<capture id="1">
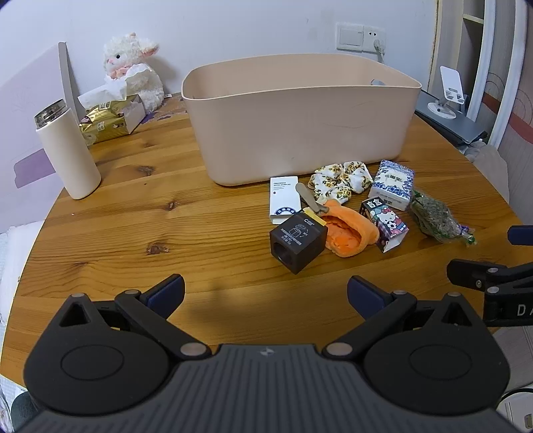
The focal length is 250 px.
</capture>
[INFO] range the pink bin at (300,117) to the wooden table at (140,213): 218 mm
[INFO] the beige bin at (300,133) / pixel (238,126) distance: 65 mm
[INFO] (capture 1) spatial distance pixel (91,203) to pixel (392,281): 400 mm
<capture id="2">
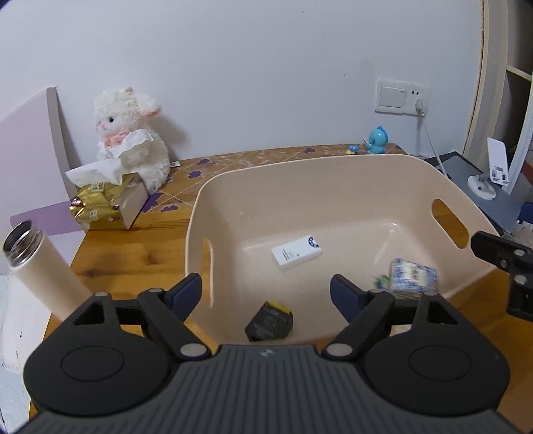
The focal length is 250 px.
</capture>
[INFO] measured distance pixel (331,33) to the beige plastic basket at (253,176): 404 mm
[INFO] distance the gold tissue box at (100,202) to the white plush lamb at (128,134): 145 mm
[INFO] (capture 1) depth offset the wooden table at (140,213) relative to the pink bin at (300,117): 48 mm
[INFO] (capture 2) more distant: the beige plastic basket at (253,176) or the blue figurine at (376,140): The blue figurine
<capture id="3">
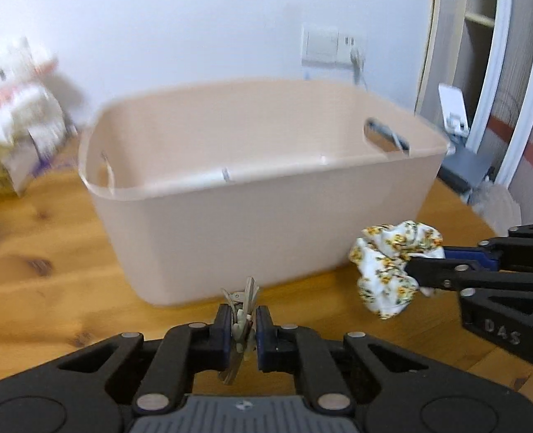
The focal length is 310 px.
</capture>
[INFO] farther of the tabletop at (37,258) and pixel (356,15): Pixel (356,15)
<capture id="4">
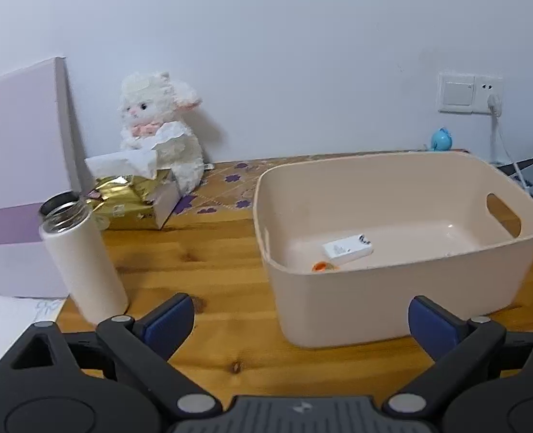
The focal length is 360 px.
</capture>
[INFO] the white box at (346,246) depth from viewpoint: 453 mm
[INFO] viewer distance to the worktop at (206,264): 478 mm
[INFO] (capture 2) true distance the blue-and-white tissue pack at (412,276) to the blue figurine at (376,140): 363 mm
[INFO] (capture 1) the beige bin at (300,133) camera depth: 250 mm
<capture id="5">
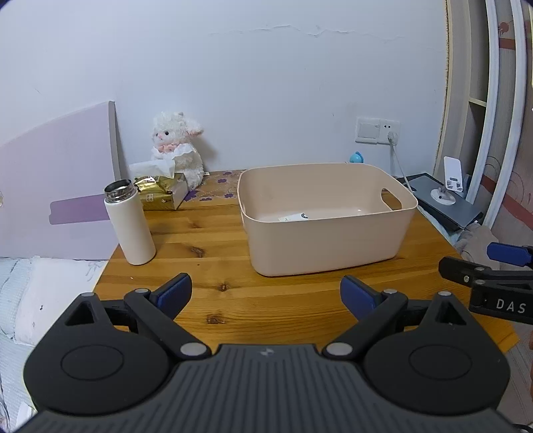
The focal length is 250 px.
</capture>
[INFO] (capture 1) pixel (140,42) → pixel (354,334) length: 675 mm
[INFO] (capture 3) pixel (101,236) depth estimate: 287 mm
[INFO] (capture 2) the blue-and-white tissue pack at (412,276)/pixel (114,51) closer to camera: The blue-and-white tissue pack at (412,276)
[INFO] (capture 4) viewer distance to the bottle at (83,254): 343 mm
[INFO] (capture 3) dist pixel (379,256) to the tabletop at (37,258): 317 mm
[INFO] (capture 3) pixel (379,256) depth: 179 mm
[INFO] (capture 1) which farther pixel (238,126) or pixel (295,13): Pixel (295,13)
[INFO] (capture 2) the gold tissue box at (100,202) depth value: 379 mm
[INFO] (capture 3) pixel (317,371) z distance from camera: 71 mm
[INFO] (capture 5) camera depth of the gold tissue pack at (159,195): 574 mm
